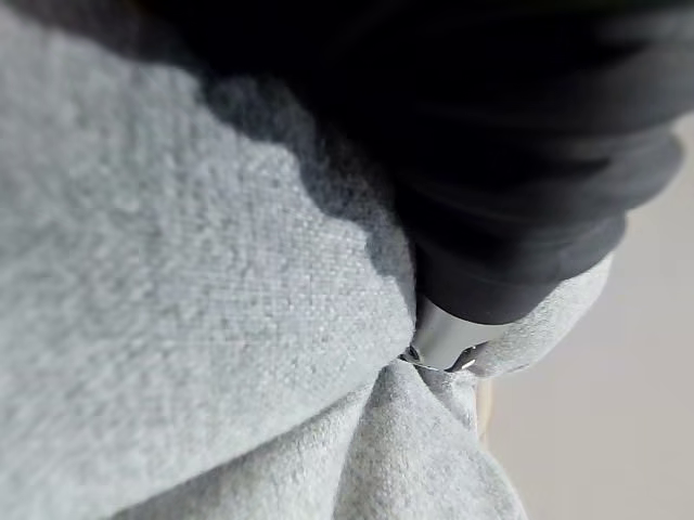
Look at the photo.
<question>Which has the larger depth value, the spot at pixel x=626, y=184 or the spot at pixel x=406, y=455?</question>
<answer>spot at pixel x=406, y=455</answer>
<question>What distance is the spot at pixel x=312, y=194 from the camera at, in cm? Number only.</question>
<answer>6.6</answer>
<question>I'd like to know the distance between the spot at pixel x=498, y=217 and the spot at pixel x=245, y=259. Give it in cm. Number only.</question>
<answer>5.0</answer>
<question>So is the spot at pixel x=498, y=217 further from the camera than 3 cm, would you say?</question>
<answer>Yes.</answer>
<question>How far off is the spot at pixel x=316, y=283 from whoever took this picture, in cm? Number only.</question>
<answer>7.0</answer>
